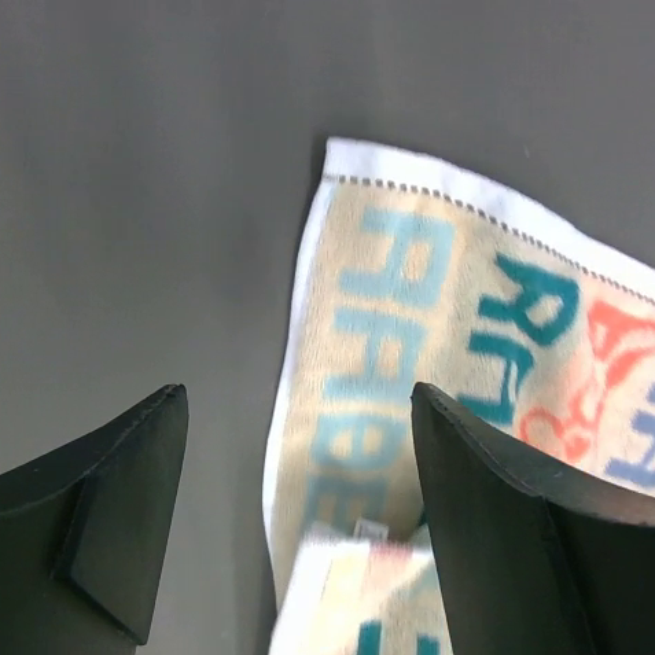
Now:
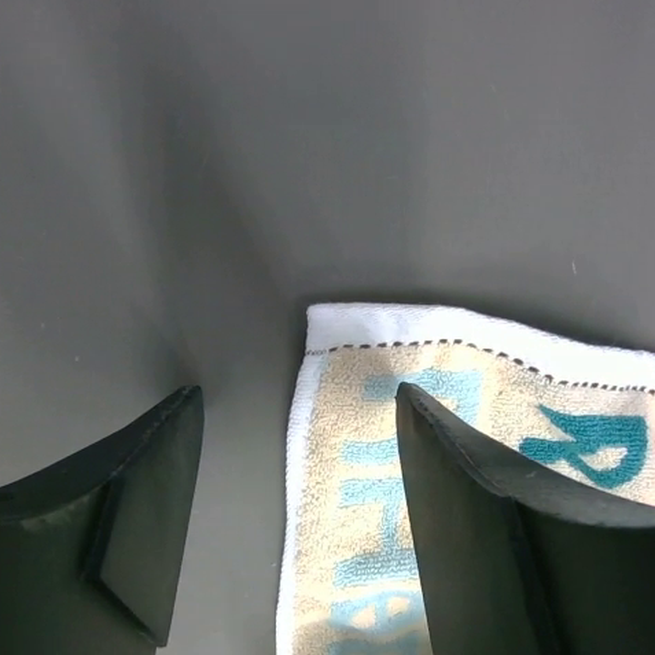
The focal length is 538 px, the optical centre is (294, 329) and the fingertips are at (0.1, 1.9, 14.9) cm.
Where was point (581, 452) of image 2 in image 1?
[527, 305]
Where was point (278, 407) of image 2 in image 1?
[294, 223]
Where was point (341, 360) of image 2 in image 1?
[347, 191]
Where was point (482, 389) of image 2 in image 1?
[453, 241]
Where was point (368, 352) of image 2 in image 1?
[368, 187]
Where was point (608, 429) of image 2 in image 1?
[548, 281]
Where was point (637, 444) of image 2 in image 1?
[571, 298]
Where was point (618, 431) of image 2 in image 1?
[556, 285]
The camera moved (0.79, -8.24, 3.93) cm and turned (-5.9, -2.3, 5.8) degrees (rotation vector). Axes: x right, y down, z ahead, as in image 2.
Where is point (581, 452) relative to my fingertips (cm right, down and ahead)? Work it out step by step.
In image 1: (527, 305)
Lens distortion: small
Without the rotation = (527, 305) rotated by (5.9, 2.3, -5.8) degrees = (550, 223)
Parallax in y = 223 - 452 = -229 px
Pixels from centre = 223 - 329 = -106 px
Depth = (focal length · move down - pixels from centre · move ahead) / parallax = (538 · (-8.24) - (-106) · 3.93) / (-229) = (-4433.12 - (-416.58)) / (-229) = -4016.54 / (-229) = 17.5 cm
Right of the camera ≈ 9.5 cm
Down from the camera ≈ 4.1 cm
From the fingertips = (right, down, depth) - fingertips = (9.5, 4.1, 17.5) - (0.1, 1.9, 14.9) = (9.4, 2.2, 2.6) cm
Between the fingers? no
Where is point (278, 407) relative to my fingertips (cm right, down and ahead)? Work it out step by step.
In image 1: (294, 223)
Lens distortion: small
Without the rotation = (294, 223) rotated by (5.9, 2.3, -5.8) degrees = (302, 164)
Parallax in y = 164 - 407 = -243 px
Pixels from centre = 164 - 329 = -165 px
Depth = (focal length · move down - pixels from centre · move ahead) / parallax = (538 · (-8.24) - (-165) · 3.93) / (-243) = (-4433.12 - (-648.45)) / (-243) = -3784.67 / (-243) = 15.6 cm
Right of the camera = (x - centre x) · depth / focal length = (278 - 294) · 15.6 / 538 = -0.5 cm
Down from the camera = (y - centre y) · depth / focal length = (407 - 329) · 15.6 / 538 = 2.3 cm
From the fingertips = (right, down, depth) - fingertips = (-0.5, 2.3, 15.6) - (0.1, 1.9, 14.9) = (-0.6, 0.4, 0.7) cm
Between the fingers? yes
